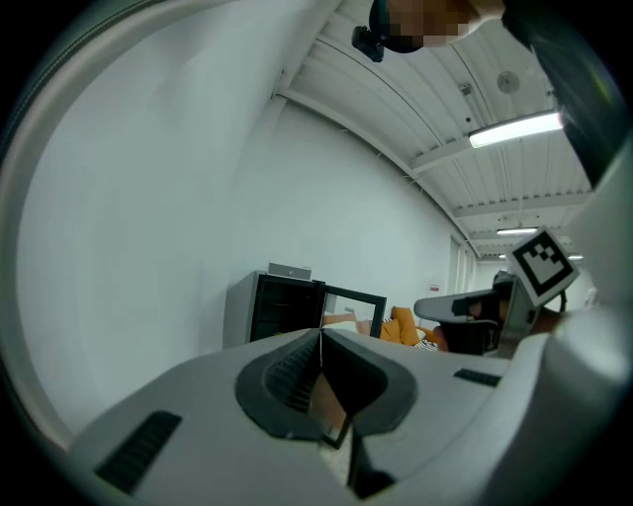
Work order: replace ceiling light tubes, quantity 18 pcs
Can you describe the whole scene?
A pale gripper with dark jaws fills the lower part of a fisheye view of a room with white walls and a ribbed white ceiling. Beyond it are a small dark-fronted cabinet with its door open, some orange and striped cushions, and a black-and-white patterned marker on the right. Part of a person, with the face blurred out, shows at the top.
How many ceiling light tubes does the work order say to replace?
The work order says to replace 18 pcs.
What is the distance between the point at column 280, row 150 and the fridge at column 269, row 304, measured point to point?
~130.5cm.
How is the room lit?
It is brightly lit by long white ceiling lights.
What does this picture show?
It is a wide-angle view from a gripper in a white-walled room, with an open dark cabinet, orange cushions and a black-and-white square marker in view.
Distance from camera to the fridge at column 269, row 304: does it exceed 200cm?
No.
